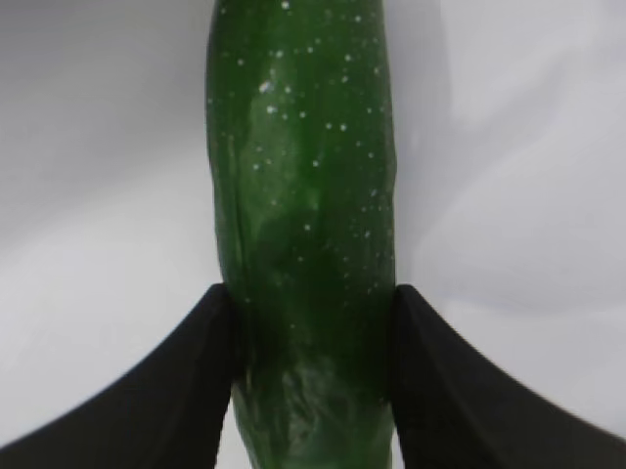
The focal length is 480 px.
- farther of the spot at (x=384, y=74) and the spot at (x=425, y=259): the spot at (x=425, y=259)
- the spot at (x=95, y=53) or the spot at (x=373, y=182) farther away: the spot at (x=95, y=53)
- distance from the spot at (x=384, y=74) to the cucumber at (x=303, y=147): 3 cm
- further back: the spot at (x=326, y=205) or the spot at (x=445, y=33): the spot at (x=445, y=33)
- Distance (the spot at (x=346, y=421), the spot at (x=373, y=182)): 5 cm
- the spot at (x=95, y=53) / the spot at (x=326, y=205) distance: 8 cm
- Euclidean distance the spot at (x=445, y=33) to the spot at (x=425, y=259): 7 cm
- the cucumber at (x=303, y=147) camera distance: 9 cm
